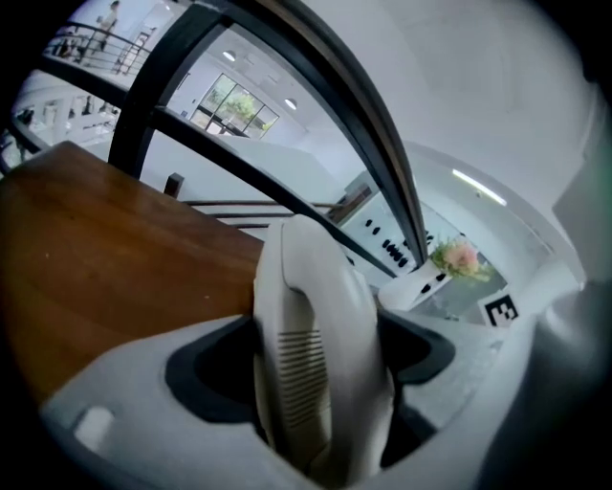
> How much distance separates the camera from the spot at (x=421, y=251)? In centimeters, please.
The camera is 72.4 cm from the spot at (x=421, y=251).
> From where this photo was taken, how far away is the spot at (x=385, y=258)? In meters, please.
About 4.002 m.
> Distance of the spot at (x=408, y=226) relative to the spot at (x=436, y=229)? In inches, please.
They're about 161.8 in apart.
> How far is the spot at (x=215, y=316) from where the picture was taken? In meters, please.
0.123 m.
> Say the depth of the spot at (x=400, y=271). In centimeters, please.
Approximately 361.1 cm.
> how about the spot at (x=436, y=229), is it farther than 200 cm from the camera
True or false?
True
